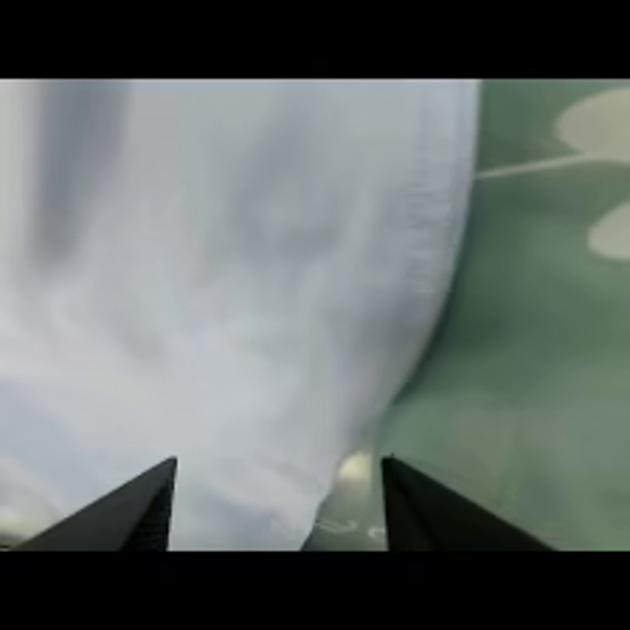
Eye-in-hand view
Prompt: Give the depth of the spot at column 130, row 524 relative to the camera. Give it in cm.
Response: Roughly 15.1 centimeters from the viewpoint.

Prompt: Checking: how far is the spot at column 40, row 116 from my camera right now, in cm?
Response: Close to 16.7 centimeters.

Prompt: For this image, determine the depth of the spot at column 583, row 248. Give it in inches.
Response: About 5.2 inches from the camera.

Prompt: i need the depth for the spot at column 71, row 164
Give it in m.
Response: Estimated at 0.174 meters.

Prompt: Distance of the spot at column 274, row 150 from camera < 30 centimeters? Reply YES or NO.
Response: YES.

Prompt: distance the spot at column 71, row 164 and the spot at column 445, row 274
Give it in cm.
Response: They're about 10.3 centimeters apart.

